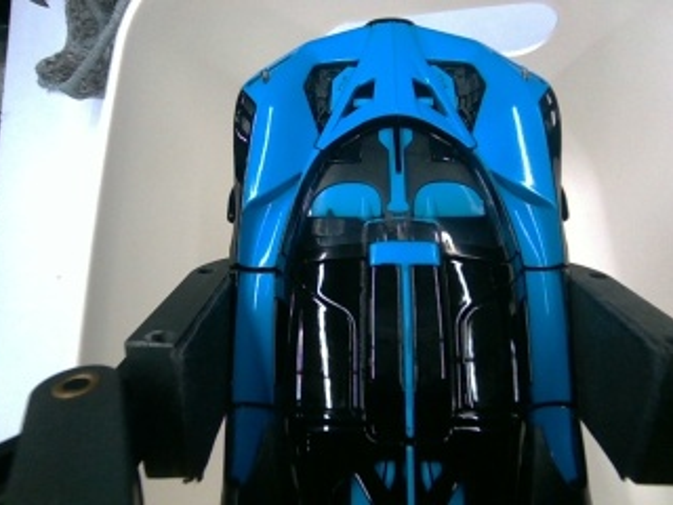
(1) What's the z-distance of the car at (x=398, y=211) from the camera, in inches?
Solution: I'd say 3.0 inches.
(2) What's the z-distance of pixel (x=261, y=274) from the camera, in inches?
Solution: I'd say 3.0 inches.
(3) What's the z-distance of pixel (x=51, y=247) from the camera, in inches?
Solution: I'd say 10.9 inches.
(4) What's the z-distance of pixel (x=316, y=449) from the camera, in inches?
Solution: I'd say 2.8 inches.
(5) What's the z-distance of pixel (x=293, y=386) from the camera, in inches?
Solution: I'd say 2.9 inches.
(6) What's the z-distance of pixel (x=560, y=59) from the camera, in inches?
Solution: I'd say 10.6 inches.
